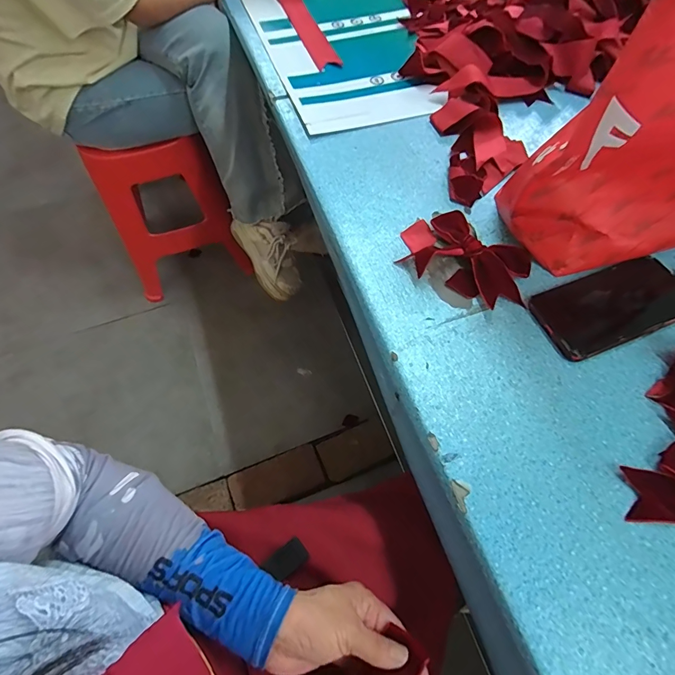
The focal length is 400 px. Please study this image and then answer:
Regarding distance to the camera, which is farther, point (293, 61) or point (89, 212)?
point (89, 212)

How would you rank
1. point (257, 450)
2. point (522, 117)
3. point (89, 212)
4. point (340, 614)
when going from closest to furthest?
point (340, 614) → point (522, 117) → point (257, 450) → point (89, 212)

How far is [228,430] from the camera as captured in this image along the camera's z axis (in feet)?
3.496

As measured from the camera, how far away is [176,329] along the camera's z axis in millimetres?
1199

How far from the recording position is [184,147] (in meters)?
0.934

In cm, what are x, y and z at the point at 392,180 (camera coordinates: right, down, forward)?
(6.8, -19.5, 49.3)

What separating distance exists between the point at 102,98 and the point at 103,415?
780mm

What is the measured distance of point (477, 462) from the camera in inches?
12.94

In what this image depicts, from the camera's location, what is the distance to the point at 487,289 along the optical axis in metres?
0.403

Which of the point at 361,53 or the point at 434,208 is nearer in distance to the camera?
the point at 434,208

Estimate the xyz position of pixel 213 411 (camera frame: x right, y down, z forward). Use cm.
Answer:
(-33.5, 20.1, 107.3)

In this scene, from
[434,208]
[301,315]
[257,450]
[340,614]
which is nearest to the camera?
[340,614]

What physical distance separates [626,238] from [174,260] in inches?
49.91

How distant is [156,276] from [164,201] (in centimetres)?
37.0

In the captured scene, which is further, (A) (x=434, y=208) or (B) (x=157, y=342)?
(B) (x=157, y=342)

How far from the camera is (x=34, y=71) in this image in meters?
0.746

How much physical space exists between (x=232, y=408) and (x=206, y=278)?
0.446 metres

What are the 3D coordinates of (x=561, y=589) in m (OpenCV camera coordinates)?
(0.160, 0.180, 0.284)

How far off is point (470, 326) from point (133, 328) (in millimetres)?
1122

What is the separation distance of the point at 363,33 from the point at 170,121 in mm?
454

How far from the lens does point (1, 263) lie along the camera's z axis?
1.395 meters

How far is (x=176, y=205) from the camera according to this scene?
1424mm

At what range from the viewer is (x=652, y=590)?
0.935 ft
